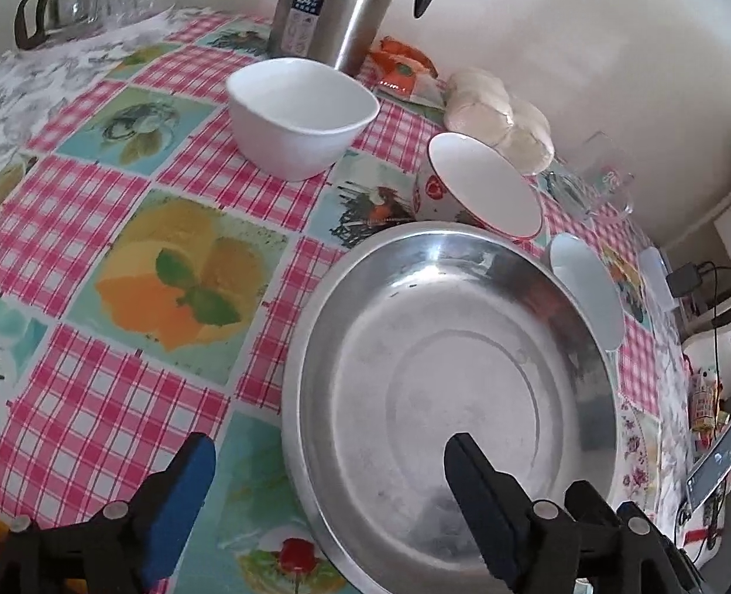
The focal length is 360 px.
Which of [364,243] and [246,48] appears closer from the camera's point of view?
[364,243]

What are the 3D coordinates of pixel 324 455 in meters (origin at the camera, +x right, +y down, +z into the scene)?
(-0.019, 0.076, 0.160)

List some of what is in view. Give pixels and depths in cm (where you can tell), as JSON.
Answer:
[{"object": "steel thermos", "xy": [335, 0]}, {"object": "plain white bowl", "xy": [300, 116], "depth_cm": 30.3}, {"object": "pale floral bowl", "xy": [587, 288], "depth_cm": 30.8}, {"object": "snack packet", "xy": [401, 69], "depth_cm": 36.7}, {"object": "large steel plate", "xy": [452, 409], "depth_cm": 20.2}, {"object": "red-rimmed bowl", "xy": [480, 187], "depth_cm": 30.7}]

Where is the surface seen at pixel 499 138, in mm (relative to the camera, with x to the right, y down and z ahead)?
(164, -195, 385)

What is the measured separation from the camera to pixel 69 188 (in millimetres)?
199

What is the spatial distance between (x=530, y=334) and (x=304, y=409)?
0.552ft

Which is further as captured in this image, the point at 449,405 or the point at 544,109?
the point at 544,109

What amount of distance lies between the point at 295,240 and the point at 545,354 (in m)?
0.195

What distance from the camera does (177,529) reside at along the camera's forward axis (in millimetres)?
64

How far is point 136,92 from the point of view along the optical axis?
0.882 ft

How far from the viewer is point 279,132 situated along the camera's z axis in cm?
21.8

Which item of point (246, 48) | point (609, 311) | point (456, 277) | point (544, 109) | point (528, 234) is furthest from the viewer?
point (544, 109)

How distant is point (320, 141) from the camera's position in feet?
0.754

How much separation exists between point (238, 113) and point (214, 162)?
0.052 metres

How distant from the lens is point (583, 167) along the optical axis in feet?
1.302

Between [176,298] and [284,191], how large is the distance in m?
0.120

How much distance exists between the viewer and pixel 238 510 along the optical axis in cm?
15.2

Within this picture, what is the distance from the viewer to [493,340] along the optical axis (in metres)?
0.236
